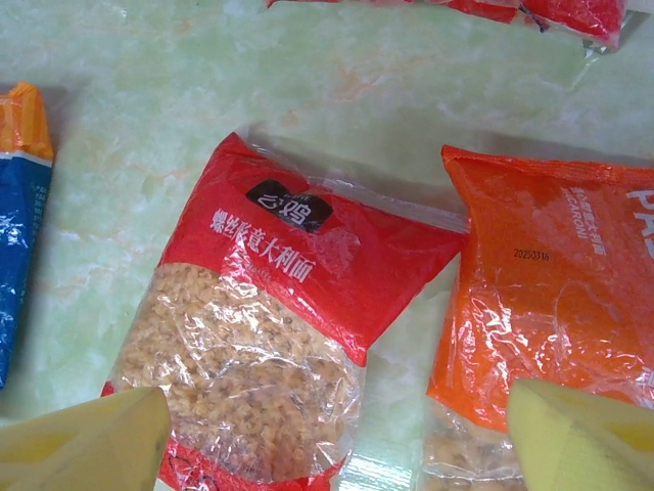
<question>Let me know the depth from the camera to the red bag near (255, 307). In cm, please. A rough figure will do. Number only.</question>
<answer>23</answer>
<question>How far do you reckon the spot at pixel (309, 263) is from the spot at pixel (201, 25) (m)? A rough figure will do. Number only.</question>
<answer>0.23</answer>
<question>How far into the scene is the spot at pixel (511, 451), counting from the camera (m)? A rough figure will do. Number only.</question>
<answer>0.20</answer>
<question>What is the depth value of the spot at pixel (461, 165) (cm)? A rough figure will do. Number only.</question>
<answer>21</answer>
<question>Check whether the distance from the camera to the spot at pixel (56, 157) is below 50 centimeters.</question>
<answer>yes</answer>
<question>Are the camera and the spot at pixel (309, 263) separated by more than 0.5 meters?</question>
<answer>no</answer>
